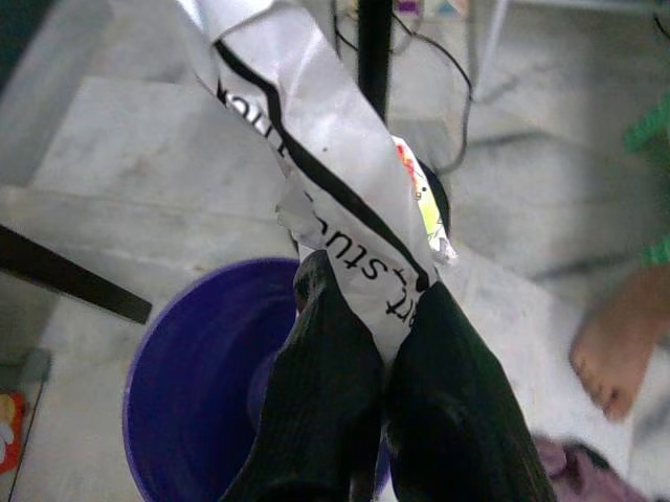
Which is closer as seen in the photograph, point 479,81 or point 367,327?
point 367,327

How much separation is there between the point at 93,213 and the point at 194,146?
0.227m

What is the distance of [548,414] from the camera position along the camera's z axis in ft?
2.084

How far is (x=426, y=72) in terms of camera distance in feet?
2.832

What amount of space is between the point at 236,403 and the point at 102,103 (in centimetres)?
68.3

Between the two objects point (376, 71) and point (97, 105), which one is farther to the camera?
point (97, 105)

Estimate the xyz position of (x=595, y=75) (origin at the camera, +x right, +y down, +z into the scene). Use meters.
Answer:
(0.519, -0.345, 0.848)

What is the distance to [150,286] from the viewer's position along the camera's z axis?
0.749m

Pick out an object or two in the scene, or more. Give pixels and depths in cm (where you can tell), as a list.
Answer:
- white wrapper [315,158]
- bin [199,387]: 51.0 cm

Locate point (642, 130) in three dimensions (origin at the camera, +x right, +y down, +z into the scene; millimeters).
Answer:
(561, -217, 778)

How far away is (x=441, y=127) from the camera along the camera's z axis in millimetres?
817

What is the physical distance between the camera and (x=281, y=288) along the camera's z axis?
1.622 feet

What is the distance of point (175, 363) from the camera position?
45.7cm

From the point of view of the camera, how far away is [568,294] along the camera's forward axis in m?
0.700

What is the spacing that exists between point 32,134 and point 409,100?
0.768 metres

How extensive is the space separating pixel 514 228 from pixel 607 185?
0.686ft

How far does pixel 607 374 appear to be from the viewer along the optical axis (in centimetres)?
64.2
